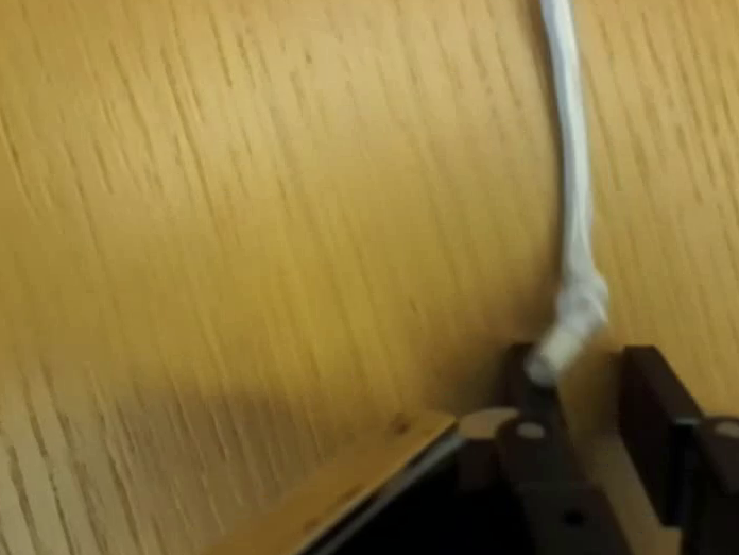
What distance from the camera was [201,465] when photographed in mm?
174

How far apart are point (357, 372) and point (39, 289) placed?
69mm

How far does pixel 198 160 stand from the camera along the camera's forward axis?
174mm

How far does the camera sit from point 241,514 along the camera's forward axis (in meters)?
0.173

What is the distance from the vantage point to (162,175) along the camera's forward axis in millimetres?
174

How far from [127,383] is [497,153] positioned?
94mm

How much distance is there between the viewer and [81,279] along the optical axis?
17.4 cm

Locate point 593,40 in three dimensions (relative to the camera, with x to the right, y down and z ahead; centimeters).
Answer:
(4.9, -5.2, 16.9)

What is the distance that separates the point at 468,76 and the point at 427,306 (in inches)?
2.01

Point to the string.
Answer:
(571, 150)

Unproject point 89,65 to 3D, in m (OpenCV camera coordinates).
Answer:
(-0.058, -0.044, 0.174)

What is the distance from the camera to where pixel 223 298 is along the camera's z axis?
17.4cm

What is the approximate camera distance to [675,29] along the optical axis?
16.8cm

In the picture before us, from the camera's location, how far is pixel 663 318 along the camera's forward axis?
16.9 centimetres

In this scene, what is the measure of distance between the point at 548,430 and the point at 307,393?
66mm
